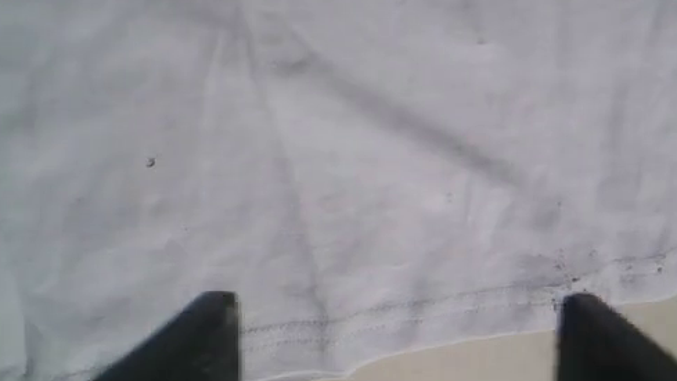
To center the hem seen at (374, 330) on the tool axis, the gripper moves 1 cm left and 9 cm down.
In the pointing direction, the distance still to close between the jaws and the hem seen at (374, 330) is 13 cm.
